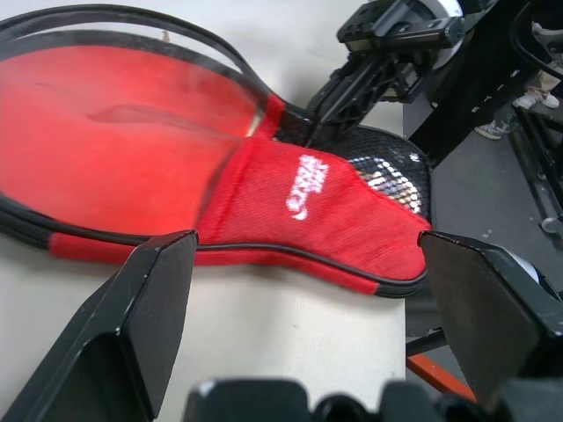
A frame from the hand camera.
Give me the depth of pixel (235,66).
23.3 cm.
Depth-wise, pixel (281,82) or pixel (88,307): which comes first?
Pixel (88,307).
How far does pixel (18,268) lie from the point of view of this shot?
13.7 cm.
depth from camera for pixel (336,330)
16.2 cm.
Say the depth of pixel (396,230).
17.9 cm.
